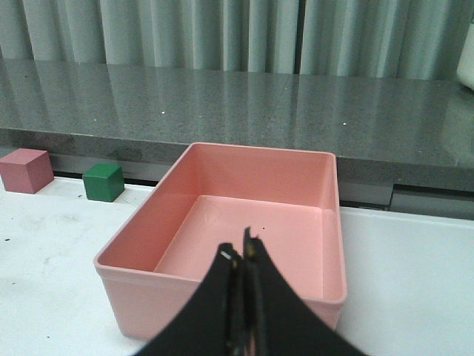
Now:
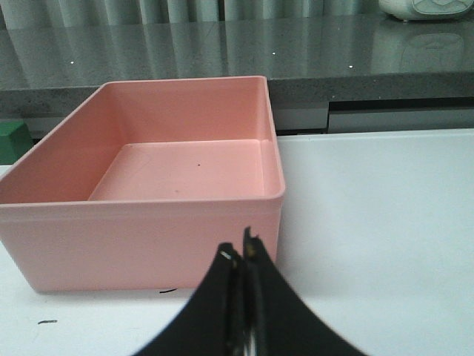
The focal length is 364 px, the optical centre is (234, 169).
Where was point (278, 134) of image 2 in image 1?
[340, 207]
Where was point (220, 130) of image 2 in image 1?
[285, 195]
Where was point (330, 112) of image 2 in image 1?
[394, 191]
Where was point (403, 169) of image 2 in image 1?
[462, 265]
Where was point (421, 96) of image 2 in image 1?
out of view
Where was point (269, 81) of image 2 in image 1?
[338, 159]
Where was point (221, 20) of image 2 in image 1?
[296, 73]
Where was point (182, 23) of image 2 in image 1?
[259, 73]
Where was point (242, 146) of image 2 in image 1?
[305, 213]
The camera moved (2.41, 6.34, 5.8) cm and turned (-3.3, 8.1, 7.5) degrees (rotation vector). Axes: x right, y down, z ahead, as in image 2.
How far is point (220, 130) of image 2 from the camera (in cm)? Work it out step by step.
Match in image 1: (285, 195)
Lens distortion: small
With the camera's turn undone = (285, 195) rotated by (3.3, -8.1, -7.5) degrees = (235, 170)
Parallax in y = 170 - 130 = 40 px
Pixels from centre = 170 - 169 = 1 px
Depth = (focal length × move down - pixels from centre × move ahead) / parallax = (364 × 6.34 - 1 × 5.8) / 40 = (2307.76 - 5.8) / 40 = 2301.96 / 40 = 57.5 cm
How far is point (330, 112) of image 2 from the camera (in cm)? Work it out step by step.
Match in image 1: (394, 191)
Lens distortion: small
With the camera's turn undone = (394, 191) rotated by (3.3, -8.1, -7.5) degrees = (336, 153)
Parallax in y = 153 - 112 = 41 px
Pixels from centre = 153 - 169 = -16 px
Depth = (focal length × move down - pixels from centre × move ahead) / parallax = (364 × 6.34 - (-16) × 5.8) / 41 = (2307.76 - (-92.8)) / 41 = 2400.56 / 41 = 58.6 cm
